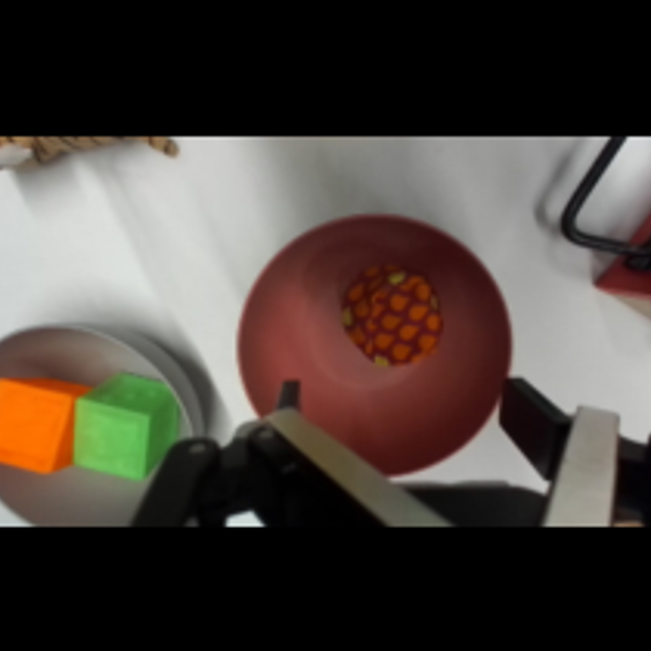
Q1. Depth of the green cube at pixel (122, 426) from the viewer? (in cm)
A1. roughly 27.2 cm

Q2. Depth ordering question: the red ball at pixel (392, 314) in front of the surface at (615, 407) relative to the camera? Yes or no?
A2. yes

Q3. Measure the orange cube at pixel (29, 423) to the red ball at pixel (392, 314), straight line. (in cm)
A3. roughly 26.6 cm

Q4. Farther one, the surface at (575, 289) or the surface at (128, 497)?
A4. the surface at (128, 497)

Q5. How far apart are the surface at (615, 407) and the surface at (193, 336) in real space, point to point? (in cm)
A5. roughly 34.6 cm

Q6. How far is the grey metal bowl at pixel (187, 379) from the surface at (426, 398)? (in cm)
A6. roughly 18.6 cm

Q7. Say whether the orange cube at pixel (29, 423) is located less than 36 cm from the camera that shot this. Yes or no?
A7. yes

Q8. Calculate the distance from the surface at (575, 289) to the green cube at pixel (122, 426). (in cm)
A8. roughly 34.9 cm

